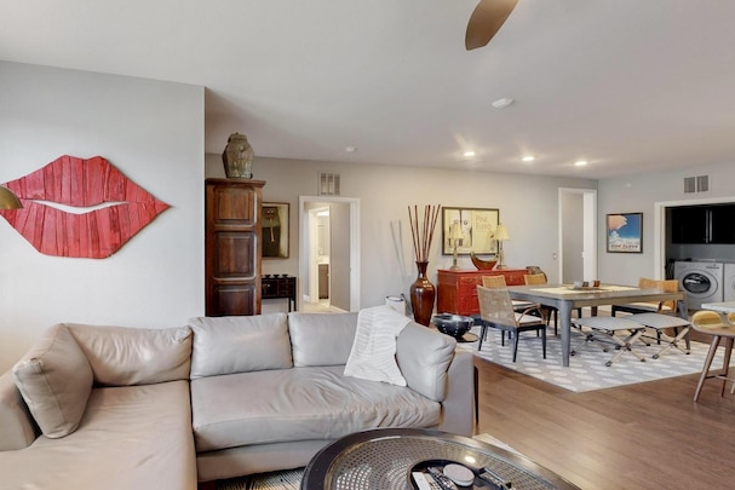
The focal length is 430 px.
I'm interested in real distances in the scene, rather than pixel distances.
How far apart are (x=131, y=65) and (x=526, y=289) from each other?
4.61 metres

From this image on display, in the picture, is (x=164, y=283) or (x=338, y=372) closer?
(x=338, y=372)

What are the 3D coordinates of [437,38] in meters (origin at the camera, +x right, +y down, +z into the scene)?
(0.42, -1.23, 2.56)

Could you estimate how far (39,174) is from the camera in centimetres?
300

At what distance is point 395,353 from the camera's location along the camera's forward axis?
275 cm

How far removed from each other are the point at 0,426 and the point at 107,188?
180cm

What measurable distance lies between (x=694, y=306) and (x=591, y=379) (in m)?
5.32

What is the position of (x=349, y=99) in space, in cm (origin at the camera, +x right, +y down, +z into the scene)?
(-16, -125, 374)

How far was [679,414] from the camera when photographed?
3172 mm

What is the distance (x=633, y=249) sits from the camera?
25.9 ft

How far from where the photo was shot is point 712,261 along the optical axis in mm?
7447

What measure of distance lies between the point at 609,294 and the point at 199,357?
422cm

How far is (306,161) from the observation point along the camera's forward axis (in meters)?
6.59

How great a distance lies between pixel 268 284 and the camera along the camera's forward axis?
20.4 ft

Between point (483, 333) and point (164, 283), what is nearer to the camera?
point (164, 283)

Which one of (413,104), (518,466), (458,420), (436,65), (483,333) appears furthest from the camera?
(483,333)

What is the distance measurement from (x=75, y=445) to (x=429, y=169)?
624 centimetres

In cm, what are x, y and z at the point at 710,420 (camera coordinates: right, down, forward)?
(242, 124, 306)

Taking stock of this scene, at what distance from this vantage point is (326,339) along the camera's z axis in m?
3.01

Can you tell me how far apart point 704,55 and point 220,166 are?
540cm

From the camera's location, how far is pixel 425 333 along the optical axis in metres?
2.65

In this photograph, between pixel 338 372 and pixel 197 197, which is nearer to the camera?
pixel 338 372

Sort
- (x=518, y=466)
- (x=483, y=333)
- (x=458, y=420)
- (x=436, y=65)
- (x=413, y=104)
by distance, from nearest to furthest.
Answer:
(x=518, y=466) → (x=458, y=420) → (x=436, y=65) → (x=413, y=104) → (x=483, y=333)
